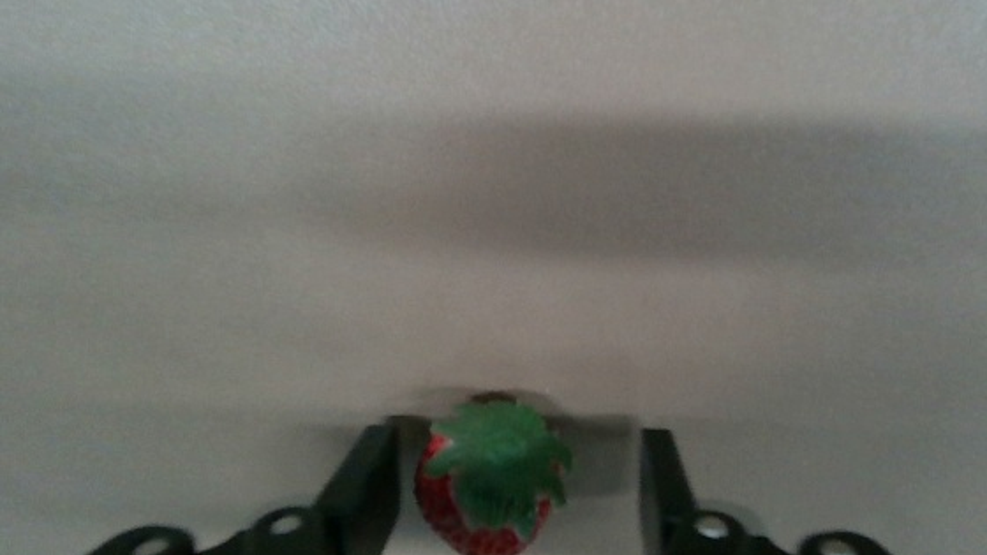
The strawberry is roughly 3.0 centimetres across.
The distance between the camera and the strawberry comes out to 13.5 centimetres.
